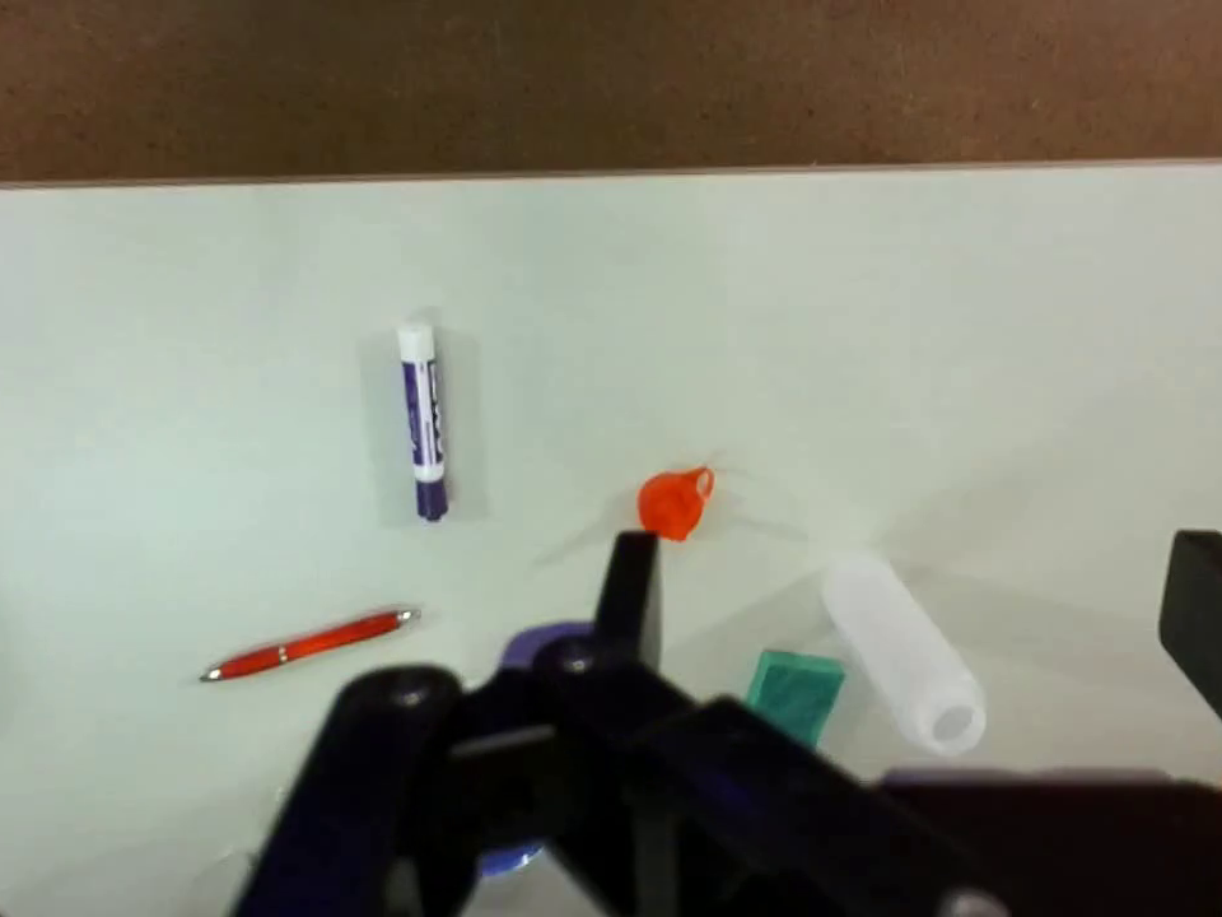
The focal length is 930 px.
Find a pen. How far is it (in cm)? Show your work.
Location: (378, 622)
Edge pixels: (200, 678), (419, 611)
Size in pixels = sqrt((419 - 200)^2 + (678 - 611)^2) = 229 px
Physical size: about 14.1 cm
Distance = focal length * physical size / size in pixels = 930 * 14.1 / 229 = 57.3 cm
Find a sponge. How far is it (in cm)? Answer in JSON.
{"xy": [792, 696], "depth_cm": 67.3}
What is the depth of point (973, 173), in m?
0.566
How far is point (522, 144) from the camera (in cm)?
126.6
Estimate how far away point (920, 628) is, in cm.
57.0
